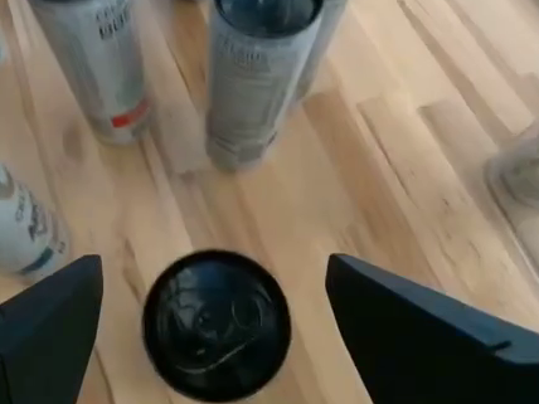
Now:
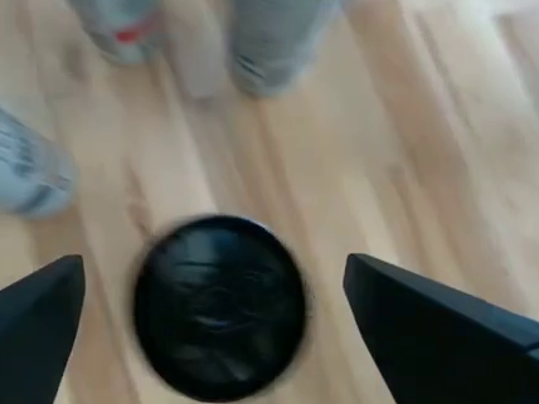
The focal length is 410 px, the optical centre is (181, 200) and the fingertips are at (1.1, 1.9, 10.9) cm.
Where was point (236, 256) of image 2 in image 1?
[229, 283]
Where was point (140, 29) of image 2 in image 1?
[132, 116]
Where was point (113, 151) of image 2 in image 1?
[106, 219]
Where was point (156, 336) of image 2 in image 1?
[165, 350]
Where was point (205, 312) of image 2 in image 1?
[205, 329]
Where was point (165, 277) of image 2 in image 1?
[170, 301]
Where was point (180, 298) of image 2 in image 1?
[183, 319]
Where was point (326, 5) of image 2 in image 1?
[284, 97]
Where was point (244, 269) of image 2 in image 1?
[237, 293]
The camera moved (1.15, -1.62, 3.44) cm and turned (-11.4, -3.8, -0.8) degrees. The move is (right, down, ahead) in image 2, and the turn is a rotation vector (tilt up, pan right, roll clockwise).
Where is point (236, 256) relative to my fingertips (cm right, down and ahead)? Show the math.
In image 1: (229, 283)
Lens distortion: small
Without the rotation = (229, 283) rotated by (11.4, 3.8, 0.8) degrees = (255, 202)
Parallax in y = 202 - 256 = -54 px
Pixels from centre = 202 - 200 = 2 px
Depth = (focal length × move down - pixels from centre × move ahead) / parallax = (410 × (-1.62) - 2 × 3.44) / (-54) = (-664.2 - 6.88) / (-54) = -671.08 / (-54) = 12.4 cm
Right of the camera = (x - centre x) × depth / focal length = (236 - 181) × 12.4 / 410 = 1.7 cm
Down from the camera = (y - centre y) × depth / focal length = (256 - 200) × 12.4 / 410 = 1.7 cm
Offset = (right, down, depth) - fingertips = (1.7, 1.7, 12.4) - (1.1, 1.9, 10.9) = (0.6, -0.2, 1.5) cm
Between the fingers? maybe
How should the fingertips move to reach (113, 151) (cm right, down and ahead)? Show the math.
In image 1: (106, 219)
Lens distortion: small
Without the rotation = (106, 219) rotated by (11.4, 3.8, 0.8) degrees = (134, 136)
Parallax in x = 134 - 113 = 21 px
Pixels from centre = 134 - 181 = -47 px
Depth = (focal length × move right - pixels from centre × move ahead) / parallax = (410 × 1.15 - (-47) × 3.44) / 21 = (471.5 - (-161.68)) / 21 = 633.18 / 21 = 30.2 cm
Right of the camera = (x - centre x) × depth / focal length = (113 - 181) × 30.2 / 410 = -5.0 cm
Down from the camera = (y - centre y) × depth / focal length = (151 - 200) × 30.2 / 410 = -3.6 cm
Offset = (right, down, depth) - fingertips = (-5.0, -3.6, 30.2) - (1.1, 1.9, 10.9) = (-6.1, -5.5, 19.3) cm
Between the fingers? no
